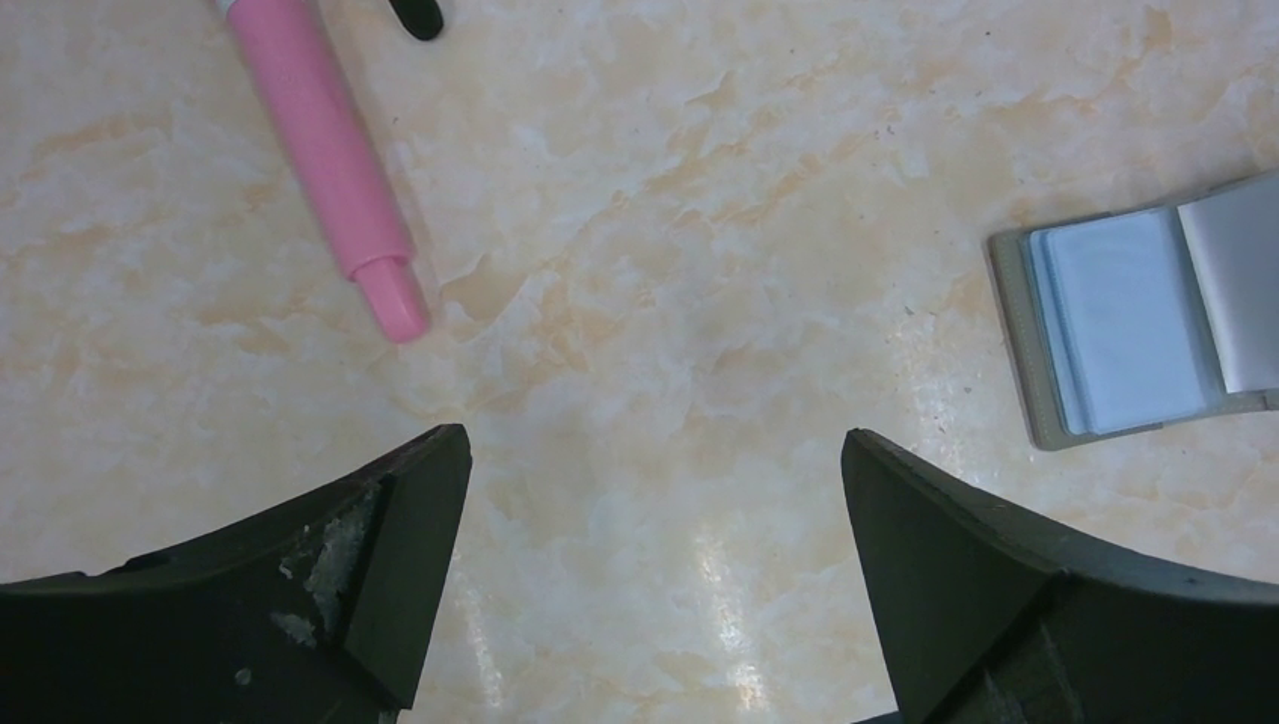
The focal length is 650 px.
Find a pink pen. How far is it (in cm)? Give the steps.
Location: (325, 166)
Opposite edges: (297, 177), (371, 143)
Size in the image = sqrt((371 - 297)**2 + (177 - 143)**2) = 81 px
Real size ~ 3.6 cm
Distance = focal length * real size / size in the image = 650 * 3.6 / 81 = 28.9 cm
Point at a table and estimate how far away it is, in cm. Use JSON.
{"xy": [679, 227], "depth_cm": 31.5}
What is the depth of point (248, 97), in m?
0.326
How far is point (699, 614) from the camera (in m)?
0.304
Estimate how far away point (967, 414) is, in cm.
30.5
